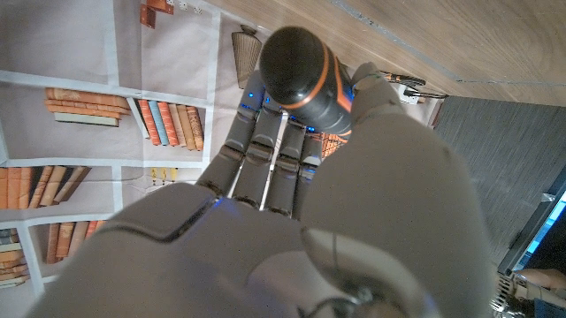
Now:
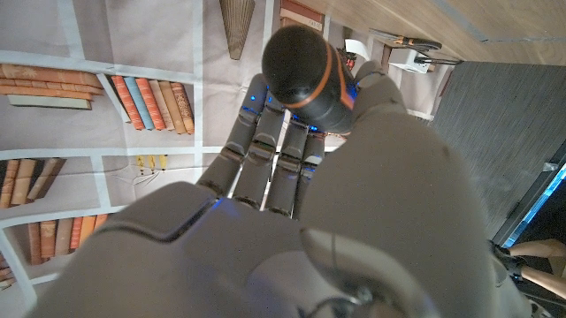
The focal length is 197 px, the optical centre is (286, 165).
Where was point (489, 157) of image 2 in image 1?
[488, 185]
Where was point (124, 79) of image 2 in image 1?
[148, 102]
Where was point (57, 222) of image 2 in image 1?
[74, 224]
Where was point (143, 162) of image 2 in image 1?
[156, 173]
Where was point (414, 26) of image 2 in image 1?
[399, 67]
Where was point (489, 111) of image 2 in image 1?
[485, 141]
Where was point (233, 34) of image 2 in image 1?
[242, 68]
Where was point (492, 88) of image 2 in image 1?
[486, 119]
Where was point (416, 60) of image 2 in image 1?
[405, 93]
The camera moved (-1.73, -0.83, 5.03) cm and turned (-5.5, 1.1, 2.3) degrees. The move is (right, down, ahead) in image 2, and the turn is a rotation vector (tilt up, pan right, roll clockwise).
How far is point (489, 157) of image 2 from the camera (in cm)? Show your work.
Match in image 1: (488, 185)
Lens distortion: small
Without the rotation = (488, 185) rotated by (5.5, -1.1, -2.3) degrees = (480, 158)
Disparity in x = 480 - 489 = -9 px, too small to triangulate
Depth by eye ~ 140.0 cm
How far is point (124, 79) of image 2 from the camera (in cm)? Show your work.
Match in image 1: (148, 102)
Lens distortion: small, but non-square pixels can throw off triangulation
Depth by eye ~ 38.5 cm
